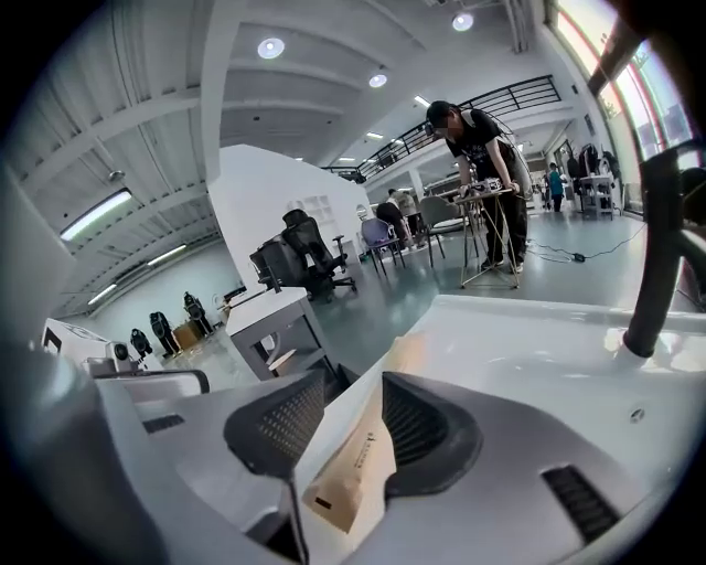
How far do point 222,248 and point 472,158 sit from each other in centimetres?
613.5

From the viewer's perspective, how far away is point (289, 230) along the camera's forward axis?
177.6 cm

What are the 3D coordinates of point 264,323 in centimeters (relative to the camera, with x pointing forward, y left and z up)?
(67.2, 37.9, -14.3)

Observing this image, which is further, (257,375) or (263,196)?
(263,196)

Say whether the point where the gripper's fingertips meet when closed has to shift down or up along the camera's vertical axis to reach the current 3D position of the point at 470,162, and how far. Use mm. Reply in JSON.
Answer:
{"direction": "up", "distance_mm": 1038}

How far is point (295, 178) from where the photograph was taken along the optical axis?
10.969 ft

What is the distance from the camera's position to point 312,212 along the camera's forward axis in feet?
11.82

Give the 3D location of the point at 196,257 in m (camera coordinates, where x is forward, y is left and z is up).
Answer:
(3.930, 4.667, 1.007)

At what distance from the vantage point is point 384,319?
4.117 ft

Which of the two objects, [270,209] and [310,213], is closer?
[270,209]

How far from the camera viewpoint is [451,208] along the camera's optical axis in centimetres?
130.1

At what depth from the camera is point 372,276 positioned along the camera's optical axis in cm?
244.8

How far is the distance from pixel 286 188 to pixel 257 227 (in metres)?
1.21

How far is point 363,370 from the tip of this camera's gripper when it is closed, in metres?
0.83

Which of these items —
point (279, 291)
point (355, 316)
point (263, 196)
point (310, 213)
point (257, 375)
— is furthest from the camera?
point (310, 213)

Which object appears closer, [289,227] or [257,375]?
[257,375]

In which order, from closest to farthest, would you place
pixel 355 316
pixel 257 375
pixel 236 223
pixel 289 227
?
1. pixel 257 375
2. pixel 355 316
3. pixel 289 227
4. pixel 236 223

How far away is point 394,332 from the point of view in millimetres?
1056

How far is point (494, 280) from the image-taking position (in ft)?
3.54

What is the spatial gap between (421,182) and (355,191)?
2449 mm

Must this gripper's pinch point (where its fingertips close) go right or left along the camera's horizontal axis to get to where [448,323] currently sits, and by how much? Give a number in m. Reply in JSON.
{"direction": "right", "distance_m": 0.148}

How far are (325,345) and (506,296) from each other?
3.933 ft

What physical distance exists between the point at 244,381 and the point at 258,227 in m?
2.61

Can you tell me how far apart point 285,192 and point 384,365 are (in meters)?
4.05

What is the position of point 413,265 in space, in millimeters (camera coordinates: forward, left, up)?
(2247, -861, 357)

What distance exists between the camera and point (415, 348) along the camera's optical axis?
200 millimetres

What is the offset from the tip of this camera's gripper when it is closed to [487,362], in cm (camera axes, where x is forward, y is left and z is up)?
(3.6, -15.3, -2.4)
